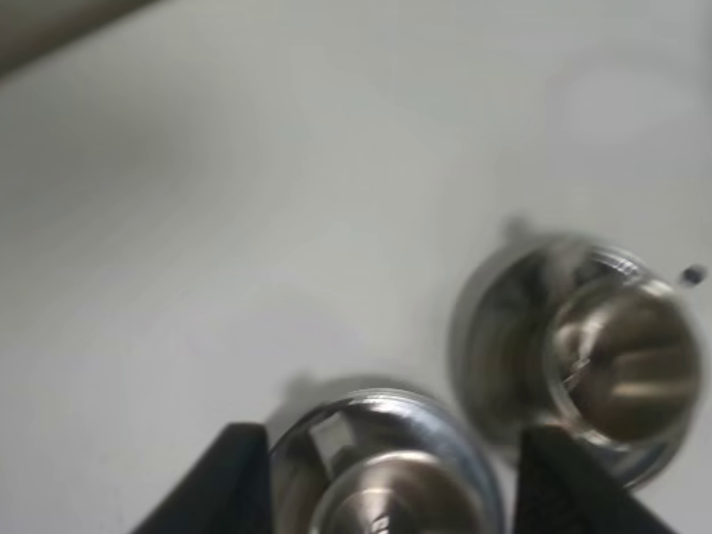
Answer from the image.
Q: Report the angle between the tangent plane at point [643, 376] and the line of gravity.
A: 37°.
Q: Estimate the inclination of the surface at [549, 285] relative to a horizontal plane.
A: 21°.
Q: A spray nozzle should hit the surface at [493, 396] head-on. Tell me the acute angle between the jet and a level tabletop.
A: 69°.
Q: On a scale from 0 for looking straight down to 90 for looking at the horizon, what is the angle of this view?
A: 18°.
